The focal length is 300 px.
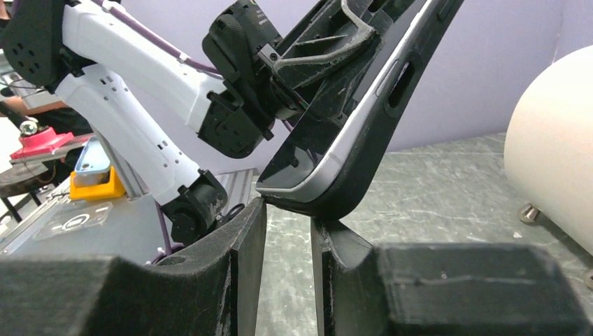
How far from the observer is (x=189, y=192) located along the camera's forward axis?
0.414m

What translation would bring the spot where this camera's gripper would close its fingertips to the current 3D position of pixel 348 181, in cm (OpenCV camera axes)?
(2.1, -1.4, -5.2)

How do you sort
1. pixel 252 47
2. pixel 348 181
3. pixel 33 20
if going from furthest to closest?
pixel 33 20
pixel 252 47
pixel 348 181

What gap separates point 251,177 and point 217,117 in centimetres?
42.5

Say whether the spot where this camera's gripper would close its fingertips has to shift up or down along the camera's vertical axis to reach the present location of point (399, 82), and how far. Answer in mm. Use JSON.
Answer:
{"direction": "up", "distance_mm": 48}

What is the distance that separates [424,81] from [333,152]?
2.198ft

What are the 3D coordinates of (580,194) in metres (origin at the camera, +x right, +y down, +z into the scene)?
(0.291, 0.030, 0.314)

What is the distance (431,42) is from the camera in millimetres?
113

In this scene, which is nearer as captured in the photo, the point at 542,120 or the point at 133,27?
the point at 133,27

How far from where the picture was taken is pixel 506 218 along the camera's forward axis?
1.574ft

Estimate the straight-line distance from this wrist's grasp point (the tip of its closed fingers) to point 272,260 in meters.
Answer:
0.369

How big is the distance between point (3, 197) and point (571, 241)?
195.6 centimetres

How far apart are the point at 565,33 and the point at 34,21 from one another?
89.1cm

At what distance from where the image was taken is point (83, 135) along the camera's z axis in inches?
46.47

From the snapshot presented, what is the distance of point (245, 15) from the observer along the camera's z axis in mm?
277

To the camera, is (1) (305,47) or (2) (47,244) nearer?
(1) (305,47)

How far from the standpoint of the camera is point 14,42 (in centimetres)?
32.9

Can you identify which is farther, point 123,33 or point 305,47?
point 123,33

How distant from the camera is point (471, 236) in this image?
46.2 centimetres

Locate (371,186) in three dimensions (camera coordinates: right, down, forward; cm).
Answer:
(14.3, 4.1, 62.2)

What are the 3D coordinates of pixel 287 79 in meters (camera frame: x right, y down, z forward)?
(-0.010, -0.060, 0.209)

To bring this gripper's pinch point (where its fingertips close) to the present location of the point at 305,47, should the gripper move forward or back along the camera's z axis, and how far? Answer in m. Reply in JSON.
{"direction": "forward", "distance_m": 0.057}

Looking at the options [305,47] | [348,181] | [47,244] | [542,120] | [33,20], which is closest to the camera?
[348,181]

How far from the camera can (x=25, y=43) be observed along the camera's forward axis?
32.6 centimetres

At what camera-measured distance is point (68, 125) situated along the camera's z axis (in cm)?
120.1

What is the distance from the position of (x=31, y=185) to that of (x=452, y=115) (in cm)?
169.7

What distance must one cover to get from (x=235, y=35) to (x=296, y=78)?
0.377ft
